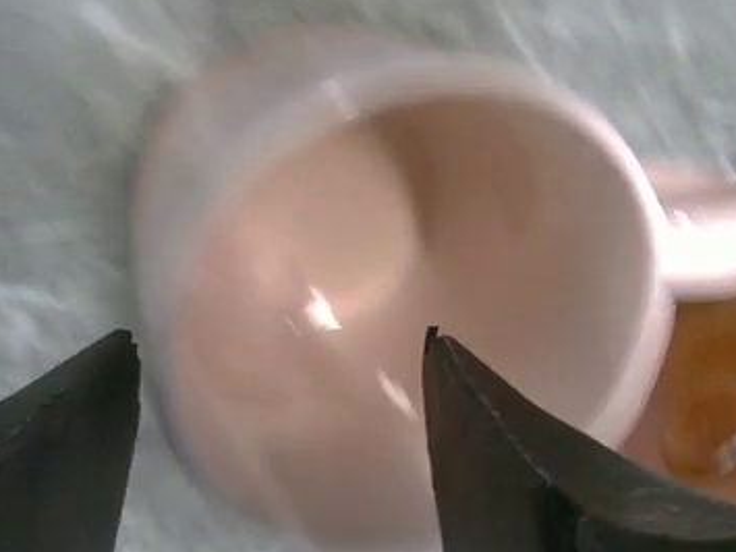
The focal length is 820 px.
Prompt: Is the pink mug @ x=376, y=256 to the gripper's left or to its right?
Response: Right, no doubt.

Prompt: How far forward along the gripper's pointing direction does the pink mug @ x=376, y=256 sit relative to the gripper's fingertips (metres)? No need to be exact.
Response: 0.05 metres more.

